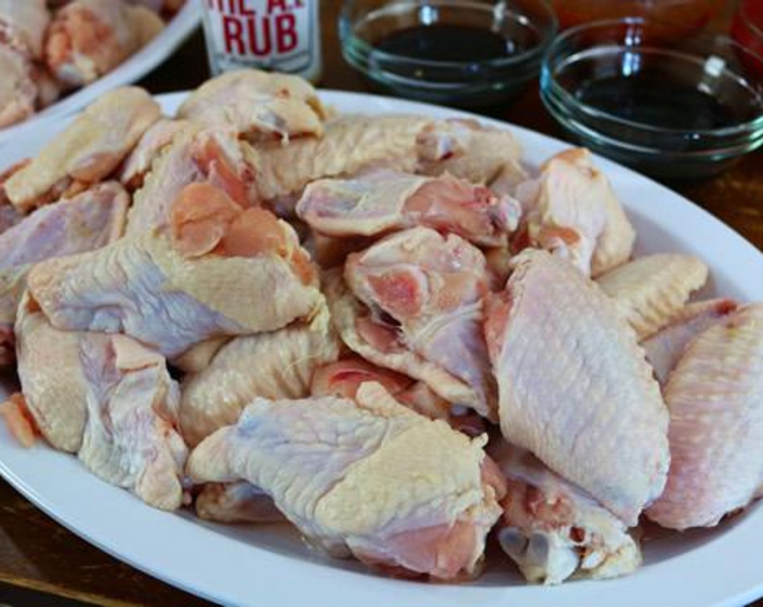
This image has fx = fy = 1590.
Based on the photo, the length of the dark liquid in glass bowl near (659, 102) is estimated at 0.072 m.
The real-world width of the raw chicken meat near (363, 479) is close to 0.048 m.
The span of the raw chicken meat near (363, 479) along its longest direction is 0.086 m.
